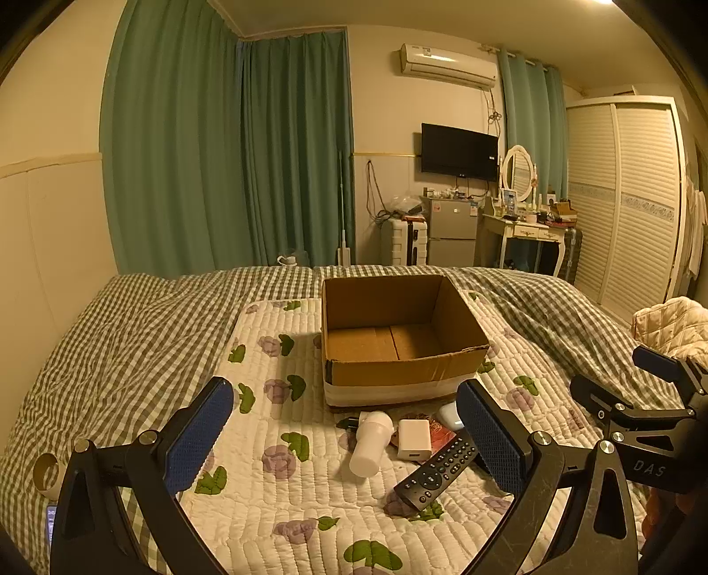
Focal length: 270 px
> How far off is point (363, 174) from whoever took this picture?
2106 millimeters
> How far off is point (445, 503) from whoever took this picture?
221 millimeters
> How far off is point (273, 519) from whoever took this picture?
211 millimeters
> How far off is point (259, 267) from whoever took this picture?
744 millimeters
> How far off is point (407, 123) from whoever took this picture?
1892 millimeters
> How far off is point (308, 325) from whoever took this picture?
518 millimeters
